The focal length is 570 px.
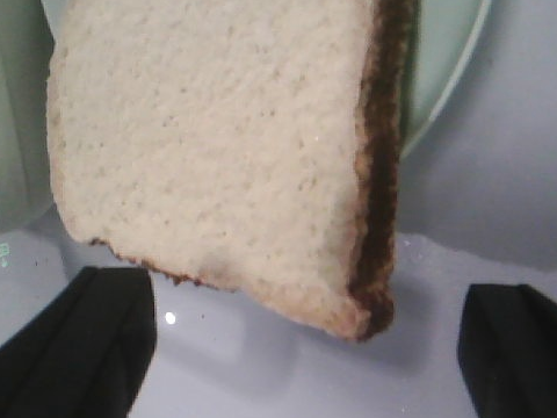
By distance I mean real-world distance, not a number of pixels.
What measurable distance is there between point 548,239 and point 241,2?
10.3cm

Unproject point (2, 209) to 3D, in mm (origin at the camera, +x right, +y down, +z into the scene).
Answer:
(-109, 0, 234)

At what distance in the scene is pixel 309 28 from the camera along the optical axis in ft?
0.455

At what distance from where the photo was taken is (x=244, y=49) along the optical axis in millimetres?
153

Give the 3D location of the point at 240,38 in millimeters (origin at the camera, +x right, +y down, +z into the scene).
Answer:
(-10, -46, 154)

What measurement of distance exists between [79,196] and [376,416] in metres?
0.131

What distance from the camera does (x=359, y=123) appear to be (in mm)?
131

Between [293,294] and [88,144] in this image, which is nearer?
[293,294]

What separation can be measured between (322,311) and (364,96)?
53 mm

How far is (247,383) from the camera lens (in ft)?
0.821

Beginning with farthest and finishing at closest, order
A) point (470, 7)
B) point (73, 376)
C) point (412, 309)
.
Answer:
point (412, 309) → point (470, 7) → point (73, 376)

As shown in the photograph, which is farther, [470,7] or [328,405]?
[328,405]

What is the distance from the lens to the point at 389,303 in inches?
5.43

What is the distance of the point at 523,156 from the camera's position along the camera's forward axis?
0.146 metres

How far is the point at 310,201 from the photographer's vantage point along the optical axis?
140 millimetres

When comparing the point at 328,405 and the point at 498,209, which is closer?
the point at 498,209

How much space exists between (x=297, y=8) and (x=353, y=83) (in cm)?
2.6

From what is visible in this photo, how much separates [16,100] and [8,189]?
3.5cm

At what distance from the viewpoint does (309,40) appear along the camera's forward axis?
0.139m

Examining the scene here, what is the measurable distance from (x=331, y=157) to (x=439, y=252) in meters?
0.056

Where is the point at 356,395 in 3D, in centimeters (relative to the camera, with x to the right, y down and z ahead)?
(2.9, 6.8, 21.0)

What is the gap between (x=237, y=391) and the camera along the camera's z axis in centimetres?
25.7

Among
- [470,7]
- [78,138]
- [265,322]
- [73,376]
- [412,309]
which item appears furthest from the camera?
[265,322]
